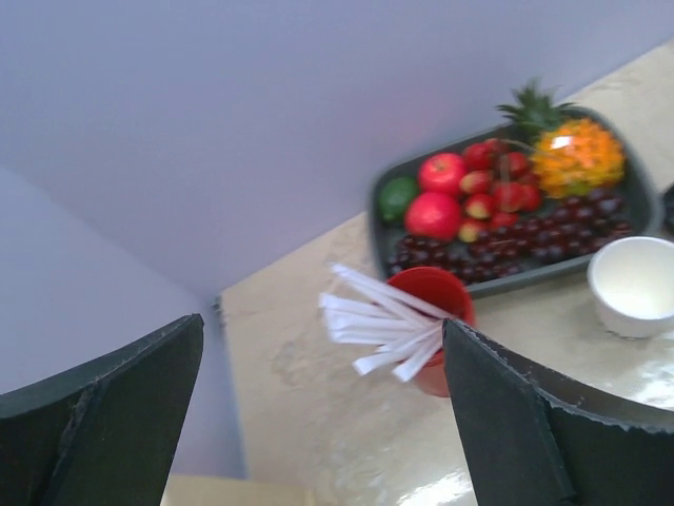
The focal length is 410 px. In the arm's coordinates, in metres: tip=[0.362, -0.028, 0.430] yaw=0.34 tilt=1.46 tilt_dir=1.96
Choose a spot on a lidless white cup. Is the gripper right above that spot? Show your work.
Lidless white cup: at (630, 273)
Spot straight below the gripper: (488, 468)
Gap right in the picture ≈ 0.189 m
Gap up in the picture ≈ 0.159 m
Picture right, in the arm's axes = (cos(yaw), sin(yaw)) = (cos(0.34), sin(0.34)) = (0.943, 0.333)
Picture up, in the arm's axes = (-sin(yaw), cos(yaw)) = (-0.333, 0.943)
Move = gap right × picture right + gap up × picture up = 0.189 × (0.943, 0.333) + 0.159 × (-0.333, 0.943) = (0.125, 0.213) m
New position = tip + move = (0.362, -0.028) + (0.125, 0.213) = (0.487, 0.185) m
Distance to move = √(0.125² + 0.213²) = 0.247 m
Lined up (within 0.02 m)? 0.247 ≥ 0.02, so no
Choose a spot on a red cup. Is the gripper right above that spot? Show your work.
Red cup: at (434, 285)
Spot straight below the gripper: (488, 468)
Gap right in the picture ≈ -0.008 m
Gap up in the picture ≈ 0.175 m
Picture right, in the arm's axes = (cos(yaw), sin(yaw)) = (cos(0.34), sin(0.34)) = (0.943, 0.333)
Picture up, in the arm's axes = (-sin(yaw), cos(yaw)) = (-0.333, 0.943)
Move = gap right × picture right + gap up × picture up = -0.008 × (0.943, 0.333) + 0.175 × (-0.333, 0.943) = (-0.066, 0.162) m
New position = tip + move = (0.362, -0.028) + (-0.066, 0.162) = (0.296, 0.134) m
Distance to move = √((-0.066)² + 0.162²) = 0.175 m
Lined up (within 0.02 m)? 0.175 ≥ 0.02, so no
